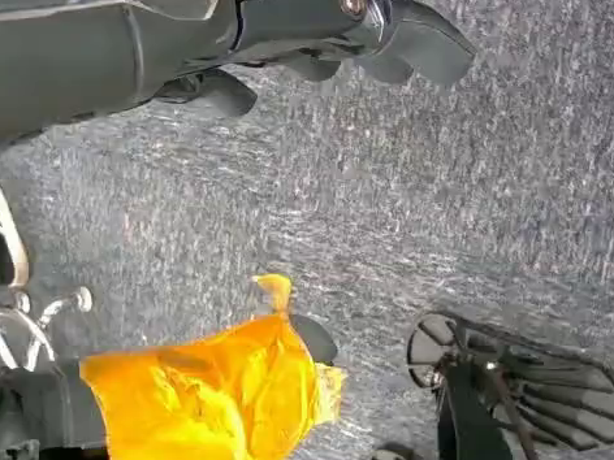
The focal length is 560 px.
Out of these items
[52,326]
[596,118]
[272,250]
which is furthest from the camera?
[52,326]

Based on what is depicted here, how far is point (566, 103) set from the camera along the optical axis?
0.421 meters

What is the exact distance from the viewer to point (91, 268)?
763mm

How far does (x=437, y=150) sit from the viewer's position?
0.481 metres

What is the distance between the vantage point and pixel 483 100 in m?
0.455

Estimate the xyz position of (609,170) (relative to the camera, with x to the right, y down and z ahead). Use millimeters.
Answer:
(228, -45, 411)

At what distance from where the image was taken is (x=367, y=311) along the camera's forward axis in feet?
1.783

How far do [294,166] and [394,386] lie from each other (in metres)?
0.238

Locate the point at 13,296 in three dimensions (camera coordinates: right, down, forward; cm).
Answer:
(-44.0, 10.1, 86.1)

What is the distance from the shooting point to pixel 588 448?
441 mm

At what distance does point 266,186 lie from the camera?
588mm

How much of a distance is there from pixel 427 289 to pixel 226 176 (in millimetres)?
250

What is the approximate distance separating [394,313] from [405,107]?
19.1 centimetres

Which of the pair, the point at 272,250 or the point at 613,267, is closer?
the point at 613,267

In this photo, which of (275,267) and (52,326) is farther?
(52,326)

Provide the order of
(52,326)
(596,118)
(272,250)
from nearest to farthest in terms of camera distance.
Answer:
1. (596,118)
2. (272,250)
3. (52,326)

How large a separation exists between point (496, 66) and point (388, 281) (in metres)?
0.212

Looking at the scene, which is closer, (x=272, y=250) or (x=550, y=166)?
(x=550, y=166)

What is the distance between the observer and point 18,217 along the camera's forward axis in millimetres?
835

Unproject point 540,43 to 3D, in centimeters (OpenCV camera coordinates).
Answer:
(18.1, -14.5, 42.4)

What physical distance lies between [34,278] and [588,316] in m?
0.740

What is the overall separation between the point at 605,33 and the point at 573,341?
0.239 meters

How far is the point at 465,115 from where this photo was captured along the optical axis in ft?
1.524
